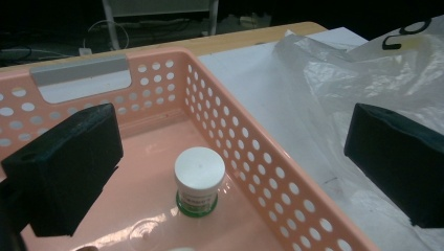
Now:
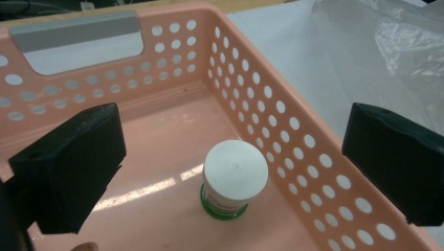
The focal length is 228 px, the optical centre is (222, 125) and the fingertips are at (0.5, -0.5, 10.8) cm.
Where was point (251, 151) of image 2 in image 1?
[212, 154]
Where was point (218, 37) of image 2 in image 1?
[190, 72]
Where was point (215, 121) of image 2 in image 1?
[191, 140]
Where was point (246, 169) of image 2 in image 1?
[207, 167]
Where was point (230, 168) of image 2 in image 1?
[195, 167]
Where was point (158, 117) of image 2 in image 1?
[143, 137]
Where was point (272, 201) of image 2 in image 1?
[238, 202]
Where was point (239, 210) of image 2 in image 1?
[208, 207]
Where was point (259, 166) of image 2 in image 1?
[217, 165]
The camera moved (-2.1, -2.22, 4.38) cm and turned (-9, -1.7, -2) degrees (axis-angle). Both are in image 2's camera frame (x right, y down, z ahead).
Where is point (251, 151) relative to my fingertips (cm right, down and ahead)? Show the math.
In image 1: (212, 154)
Lens distortion: small
Corrected for the turn = (212, 154) rotated by (9, 1.7, 2) degrees = (218, 118)
Shift in x = 218 - 251 = -33 px
Pixels from centre = 218 - 222 = -4 px
Depth = (focal length * move right - pixels from centre * move ahead) / shift = (228 * (-2.1) - (-4) * 4.38) / (-33) = (-478.8 - (-17.52)) / (-33) = -461.28 / (-33) = 14.0 cm
Right of the camera = (x - centre x) * depth / focal length = (251 - 222) * 14.0 / 228 = 1.8 cm
Down from the camera = (y - centre y) * depth / focal length = (151 - 125) * 14.0 / 228 = 1.6 cm
From the fingertips = (right, down, depth) - fingertips = (1.8, 1.6, 14.0) - (0.5, -0.5, 10.8) = (1.3, 2.1, 3.2) cm
Between the fingers? no
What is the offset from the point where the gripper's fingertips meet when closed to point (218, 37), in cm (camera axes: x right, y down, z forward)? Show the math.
In image 1: (190, 72)
Lens distortion: small
Corrected for the turn = (190, 72) rotated by (9, 1.7, 2) degrees = (198, 32)
Shift in x = 198 - 218 = -20 px
Pixels from centre = 198 - 222 = -24 px
Depth = (focal length * move right - pixels from centre * move ahead) / shift = (228 * (-2.1) - (-24) * 4.38) / (-20) = (-478.8 - (-105.12)) / (-20) = -373.68 / (-20) = 18.7 cm
Right of the camera = (x - centre x) * depth / focal length = (218 - 222) * 18.7 / 228 = -0.3 cm
Down from the camera = (y - centre y) * depth / focal length = (37 - 125) * 18.7 / 228 = -7.2 cm
From the fingertips = (right, down, depth) - fingertips = (-0.3, -7.2, 18.7) - (0.5, -0.5, 10.8) = (-0.8, -6.7, 7.9) cm
Between the fingers? no
